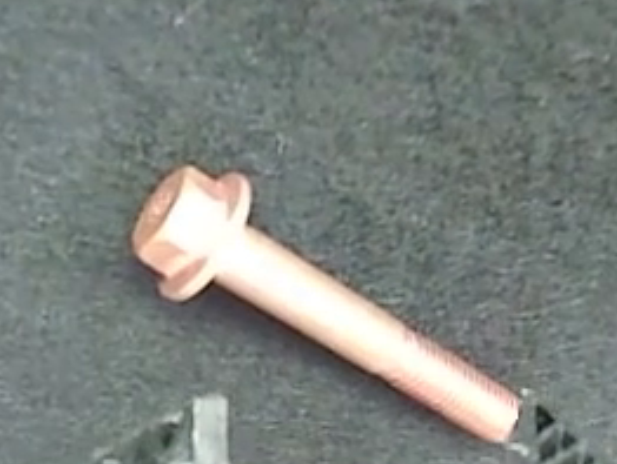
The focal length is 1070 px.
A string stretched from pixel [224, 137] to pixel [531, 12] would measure 4.6 centimetres.
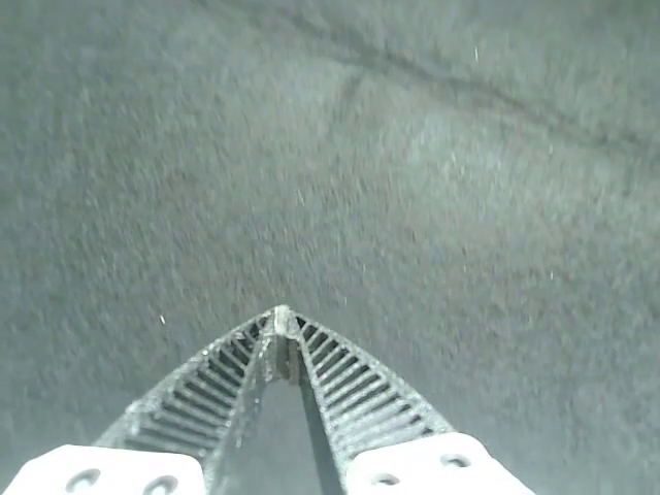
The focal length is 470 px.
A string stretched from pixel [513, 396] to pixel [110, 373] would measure 12.2 centimetres.
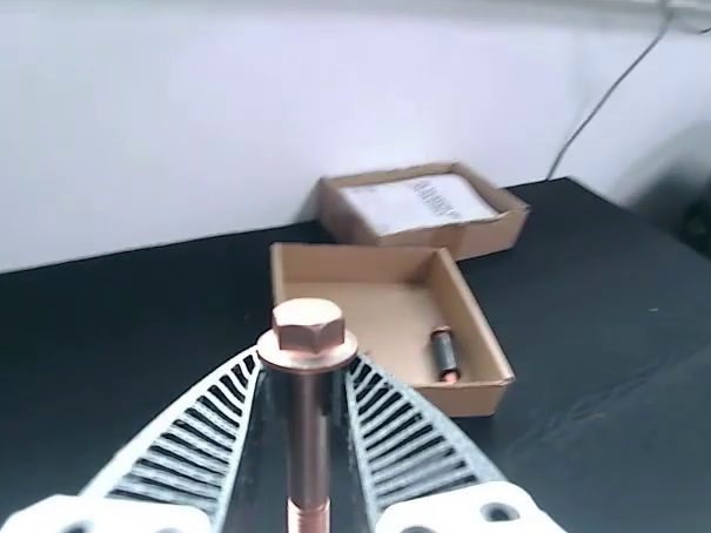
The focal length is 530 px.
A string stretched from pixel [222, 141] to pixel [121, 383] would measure 24.2 centimetres.
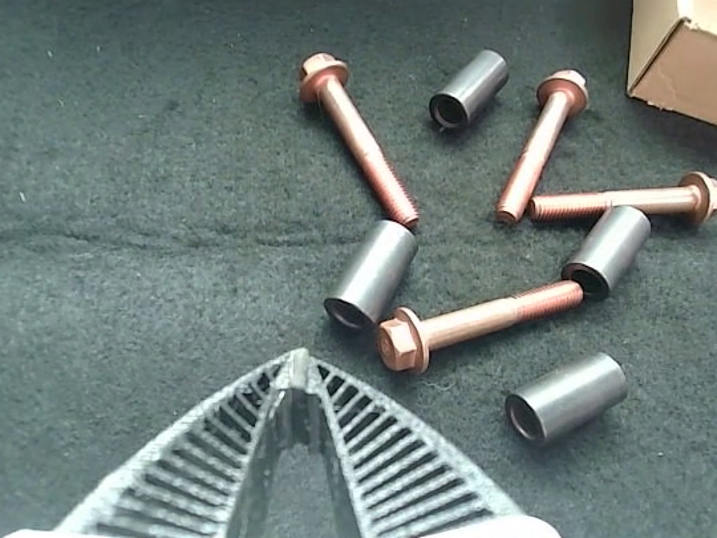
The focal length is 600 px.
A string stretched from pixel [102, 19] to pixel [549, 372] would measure 19.8 centimetres.
